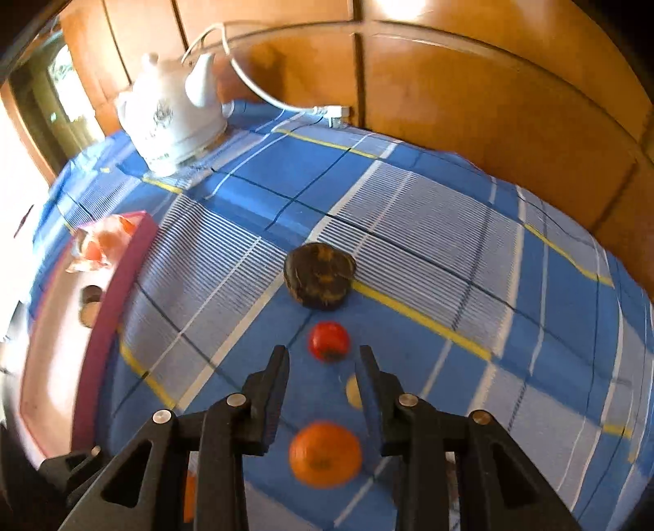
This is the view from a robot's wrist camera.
Input: Would placing the tomato located at column 330, row 340 require more free space than placing the dark fruit located at column 319, row 279?
Output: no
Input: If someone claimed the tomato located at column 330, row 340 is larger than the dark fruit located at column 319, row 279, would they be in error?
Output: yes
